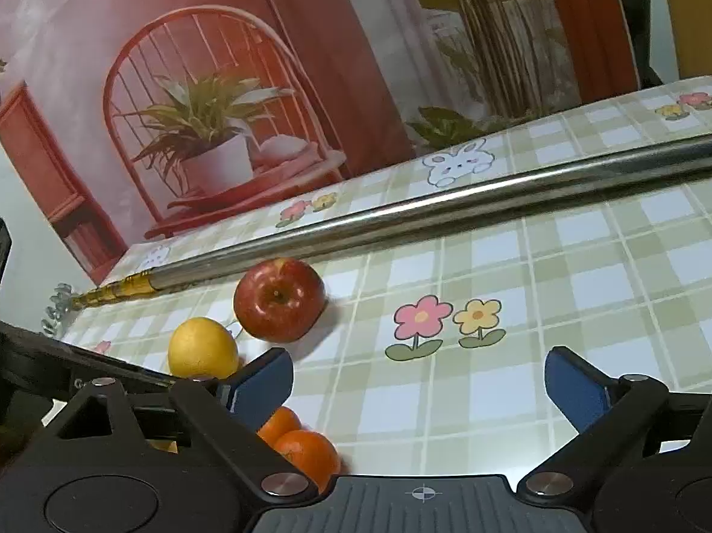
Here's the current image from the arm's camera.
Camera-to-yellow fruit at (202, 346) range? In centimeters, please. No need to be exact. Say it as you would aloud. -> Twenty-eight centimetres.
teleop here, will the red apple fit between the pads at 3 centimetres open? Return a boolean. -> False
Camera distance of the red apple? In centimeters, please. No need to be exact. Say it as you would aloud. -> Thirty centimetres.
